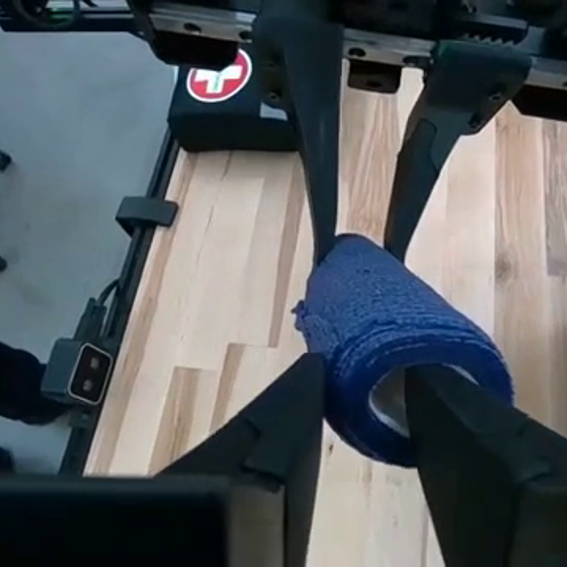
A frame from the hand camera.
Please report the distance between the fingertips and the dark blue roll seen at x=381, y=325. 0.014 meters
